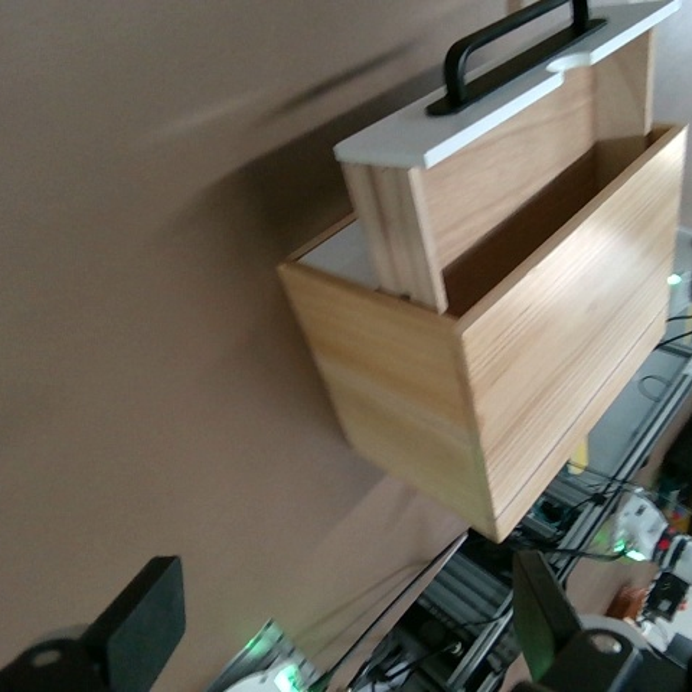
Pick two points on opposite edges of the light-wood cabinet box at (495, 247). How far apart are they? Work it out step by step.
True span ≈ 45.3 cm
Opposite edges: (347, 437), (651, 49)
Apparent span = √((651 - 347)² + (437 - 49)²) = 493 px
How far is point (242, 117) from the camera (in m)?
0.418
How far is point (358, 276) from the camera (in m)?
0.436
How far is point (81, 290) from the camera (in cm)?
37.4
